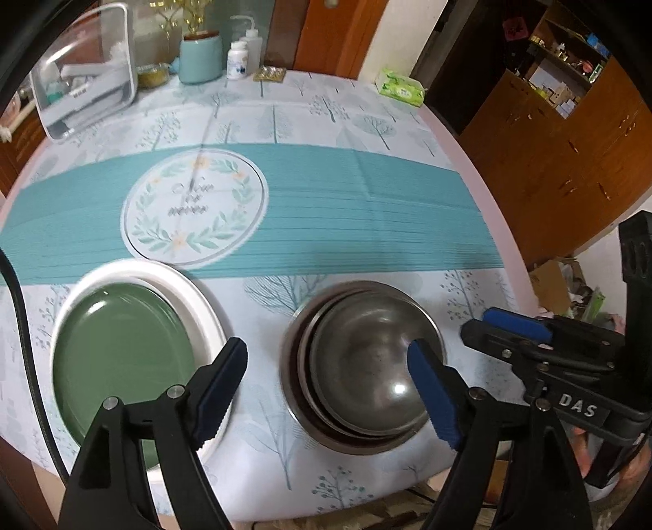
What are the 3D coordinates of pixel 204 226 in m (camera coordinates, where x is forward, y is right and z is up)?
(0.264, -0.139, 0.059)

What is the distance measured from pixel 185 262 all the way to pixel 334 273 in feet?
0.542

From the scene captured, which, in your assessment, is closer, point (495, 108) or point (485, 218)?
point (485, 218)

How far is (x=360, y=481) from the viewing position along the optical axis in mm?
186

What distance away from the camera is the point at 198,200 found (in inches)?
10.87

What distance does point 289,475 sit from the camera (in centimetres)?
17.7

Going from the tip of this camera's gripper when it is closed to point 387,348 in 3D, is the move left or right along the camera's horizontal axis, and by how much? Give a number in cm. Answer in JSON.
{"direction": "right", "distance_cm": 5.0}

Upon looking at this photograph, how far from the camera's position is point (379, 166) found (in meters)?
0.381

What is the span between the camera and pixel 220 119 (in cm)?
35.3

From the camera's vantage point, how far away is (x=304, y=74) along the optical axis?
508mm

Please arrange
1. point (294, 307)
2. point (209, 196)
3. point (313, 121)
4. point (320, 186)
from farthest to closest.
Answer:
1. point (313, 121)
2. point (320, 186)
3. point (209, 196)
4. point (294, 307)

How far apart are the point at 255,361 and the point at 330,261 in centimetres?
13.5

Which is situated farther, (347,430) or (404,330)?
(404,330)

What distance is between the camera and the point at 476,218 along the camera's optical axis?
1.293 feet

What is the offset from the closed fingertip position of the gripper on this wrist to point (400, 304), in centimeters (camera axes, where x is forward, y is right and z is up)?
(6.3, 6.1, 1.3)

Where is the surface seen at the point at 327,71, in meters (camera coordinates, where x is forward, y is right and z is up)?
(0.541, 0.010, 0.585)

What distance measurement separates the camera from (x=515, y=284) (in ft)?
1.158

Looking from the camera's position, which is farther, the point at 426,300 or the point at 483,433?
the point at 426,300

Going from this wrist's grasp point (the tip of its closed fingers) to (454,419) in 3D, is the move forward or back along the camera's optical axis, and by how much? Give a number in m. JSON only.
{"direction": "back", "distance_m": 0.067}

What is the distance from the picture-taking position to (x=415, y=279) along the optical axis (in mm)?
301

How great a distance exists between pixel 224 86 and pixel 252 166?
0.320 m

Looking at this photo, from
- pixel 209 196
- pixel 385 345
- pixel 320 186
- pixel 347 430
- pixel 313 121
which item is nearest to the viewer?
pixel 347 430

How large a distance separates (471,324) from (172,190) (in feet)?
1.159

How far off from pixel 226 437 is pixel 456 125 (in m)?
3.197

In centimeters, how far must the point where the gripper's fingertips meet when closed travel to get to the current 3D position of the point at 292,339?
5.7

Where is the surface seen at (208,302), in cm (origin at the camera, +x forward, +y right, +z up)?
(21.4, -10.7, -2.4)

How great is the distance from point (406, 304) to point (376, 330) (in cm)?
3.2
